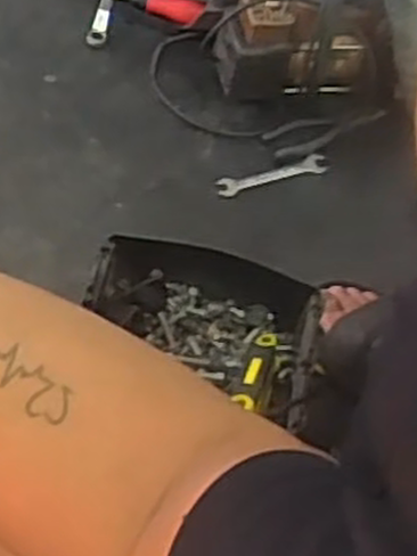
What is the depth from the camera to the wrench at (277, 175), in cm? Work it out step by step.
Edges: (217, 190), (325, 161)
Real size parallel to the image plane ≈ 14.3 cm
Size in pixels = √((325 - 217)² + (190 - 161)²) = 112 px
Focal length ≈ 910 px
Distance = focal length × real size / size in pixels = 910 × 14.3 / 112 = 116.2 cm
